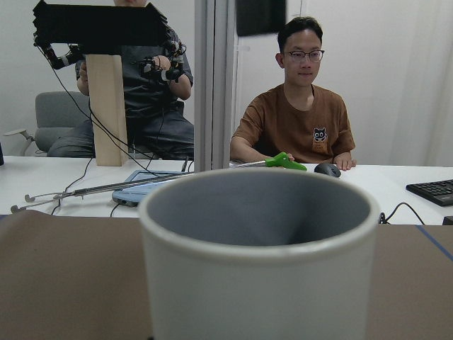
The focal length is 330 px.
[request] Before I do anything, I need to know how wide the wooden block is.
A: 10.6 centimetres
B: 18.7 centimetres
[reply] A
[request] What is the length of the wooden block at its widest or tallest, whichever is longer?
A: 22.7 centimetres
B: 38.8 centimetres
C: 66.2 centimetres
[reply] B
